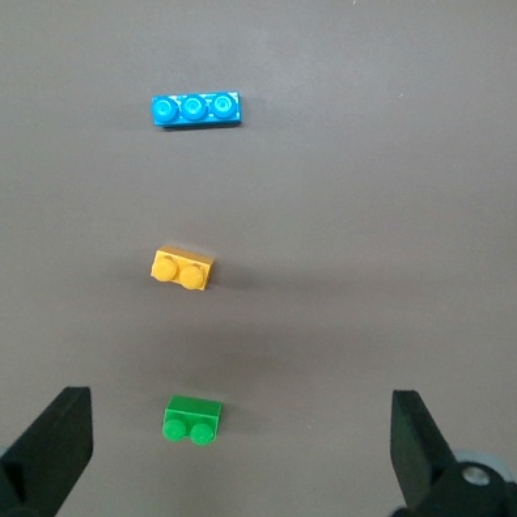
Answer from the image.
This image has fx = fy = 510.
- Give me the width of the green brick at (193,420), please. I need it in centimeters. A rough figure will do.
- ~7 cm
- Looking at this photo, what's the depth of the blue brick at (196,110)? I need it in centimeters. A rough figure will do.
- ~54 cm
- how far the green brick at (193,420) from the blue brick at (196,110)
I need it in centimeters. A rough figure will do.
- ~35 cm
